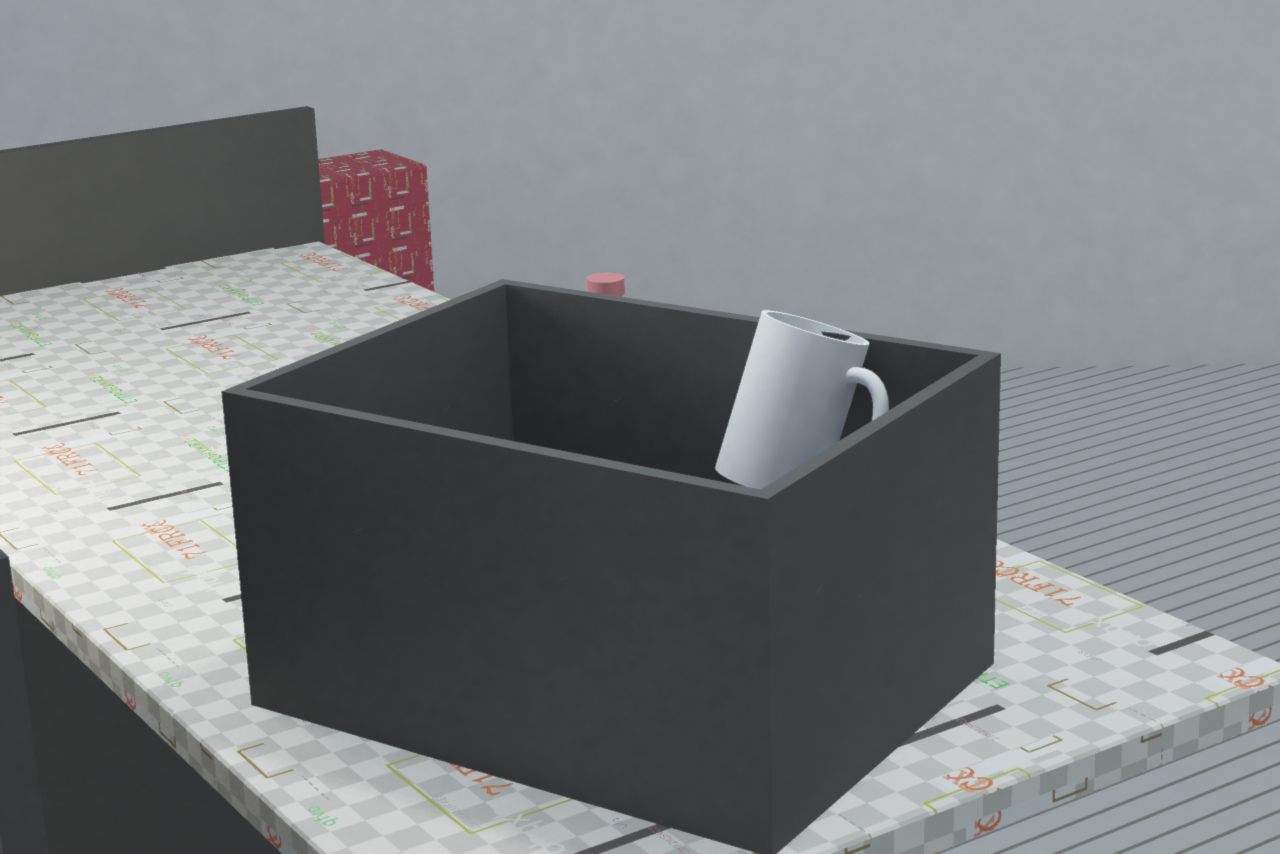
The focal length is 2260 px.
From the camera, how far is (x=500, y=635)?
1359 mm

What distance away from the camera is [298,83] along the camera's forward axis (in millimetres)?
4884

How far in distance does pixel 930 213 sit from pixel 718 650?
147.19 inches

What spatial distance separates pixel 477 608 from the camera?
53.67 inches

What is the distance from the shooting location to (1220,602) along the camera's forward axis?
3774 millimetres

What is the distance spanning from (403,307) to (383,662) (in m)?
1.030

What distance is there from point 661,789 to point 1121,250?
379.2 cm

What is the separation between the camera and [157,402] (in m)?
2.125

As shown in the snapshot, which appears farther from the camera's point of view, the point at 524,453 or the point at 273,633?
the point at 273,633

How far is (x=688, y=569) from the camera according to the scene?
4.151ft

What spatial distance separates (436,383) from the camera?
1.602 m

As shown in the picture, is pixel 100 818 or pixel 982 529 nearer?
pixel 982 529

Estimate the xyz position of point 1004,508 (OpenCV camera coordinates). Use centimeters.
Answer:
(68.0, 15.2, 421.1)

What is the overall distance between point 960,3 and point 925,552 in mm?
3532

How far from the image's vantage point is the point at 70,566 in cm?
174.4

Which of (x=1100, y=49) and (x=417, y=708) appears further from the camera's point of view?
(x=1100, y=49)

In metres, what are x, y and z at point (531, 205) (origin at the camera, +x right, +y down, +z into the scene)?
(-0.238, -0.486, 4.949)
